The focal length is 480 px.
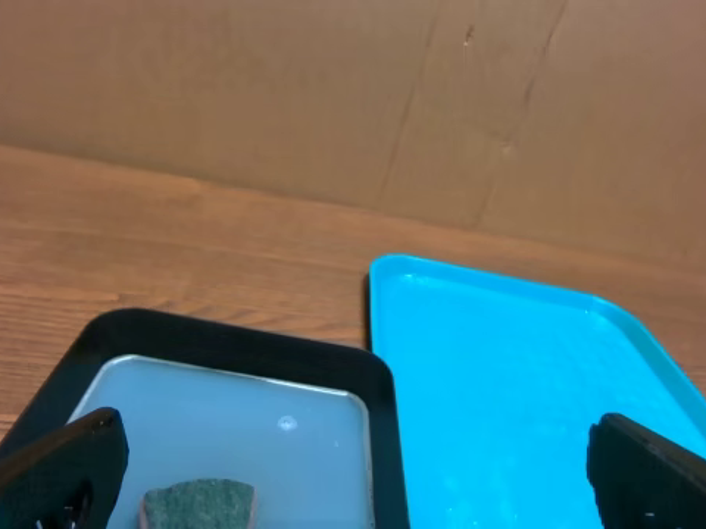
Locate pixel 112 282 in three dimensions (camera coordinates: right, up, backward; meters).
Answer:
(-0.191, -0.015, -0.380)

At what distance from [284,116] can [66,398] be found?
1.328 feet

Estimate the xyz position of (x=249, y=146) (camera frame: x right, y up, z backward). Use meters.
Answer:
(-0.125, 0.144, -0.581)

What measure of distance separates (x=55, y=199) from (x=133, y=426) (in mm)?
305

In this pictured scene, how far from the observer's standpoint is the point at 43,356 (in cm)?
30.3

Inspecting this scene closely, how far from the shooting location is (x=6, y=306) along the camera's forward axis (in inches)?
13.04

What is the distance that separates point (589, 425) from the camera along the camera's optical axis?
367 millimetres

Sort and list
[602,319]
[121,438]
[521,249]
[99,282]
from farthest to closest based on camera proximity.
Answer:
[521,249], [602,319], [99,282], [121,438]

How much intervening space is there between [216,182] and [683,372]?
21.26 inches

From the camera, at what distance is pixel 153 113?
0.551 meters

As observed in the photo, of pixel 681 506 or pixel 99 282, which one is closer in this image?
pixel 681 506

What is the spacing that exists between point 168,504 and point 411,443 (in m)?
0.154

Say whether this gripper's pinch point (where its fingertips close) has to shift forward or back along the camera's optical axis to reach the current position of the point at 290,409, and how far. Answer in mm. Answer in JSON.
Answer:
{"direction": "forward", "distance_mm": 209}

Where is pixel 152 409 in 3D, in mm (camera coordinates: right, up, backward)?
(-118, -85, -281)

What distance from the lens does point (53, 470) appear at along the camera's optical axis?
74mm

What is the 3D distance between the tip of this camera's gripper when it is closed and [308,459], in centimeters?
20.0

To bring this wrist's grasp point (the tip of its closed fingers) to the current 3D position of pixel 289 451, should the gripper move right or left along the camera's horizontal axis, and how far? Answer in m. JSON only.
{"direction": "left", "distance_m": 0.037}

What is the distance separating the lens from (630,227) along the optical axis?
2.298 ft

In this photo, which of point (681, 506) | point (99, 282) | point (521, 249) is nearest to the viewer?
point (681, 506)

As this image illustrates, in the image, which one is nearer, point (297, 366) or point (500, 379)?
point (297, 366)

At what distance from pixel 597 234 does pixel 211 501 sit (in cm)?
66.1

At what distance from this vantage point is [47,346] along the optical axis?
1.019ft

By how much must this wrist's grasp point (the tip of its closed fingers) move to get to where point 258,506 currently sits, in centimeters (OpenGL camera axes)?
(-4.9, -9.2, -15.2)

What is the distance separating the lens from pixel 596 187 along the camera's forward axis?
0.660 meters

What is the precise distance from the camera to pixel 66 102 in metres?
0.536

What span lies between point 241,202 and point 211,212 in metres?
0.050

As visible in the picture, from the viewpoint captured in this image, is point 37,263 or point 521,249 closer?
point 37,263
